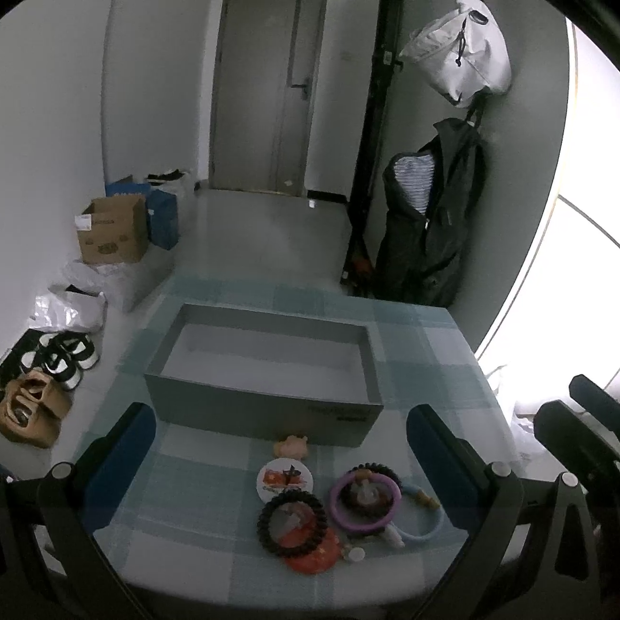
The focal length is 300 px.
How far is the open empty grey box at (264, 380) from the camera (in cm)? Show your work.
True span ≈ 11.5 cm
Endpoints: (258, 438), (273, 313)
Apparent span = √((273 − 258)² + (438 − 313)²) = 126 px
Depth = focal length × true span ÷ apparent span = 300 × 11.5 ÷ 126 = 27.4 cm
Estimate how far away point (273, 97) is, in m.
1.837
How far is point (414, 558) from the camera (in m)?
0.151
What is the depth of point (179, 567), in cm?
14.1
